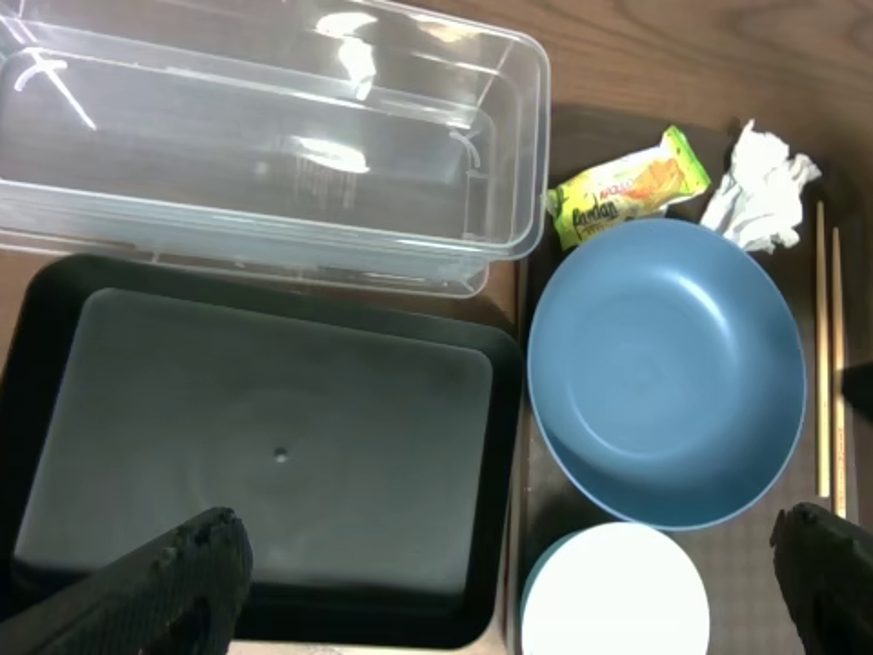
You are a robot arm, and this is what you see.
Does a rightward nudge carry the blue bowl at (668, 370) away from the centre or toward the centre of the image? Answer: Away from the centre
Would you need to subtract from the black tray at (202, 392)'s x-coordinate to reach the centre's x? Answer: No
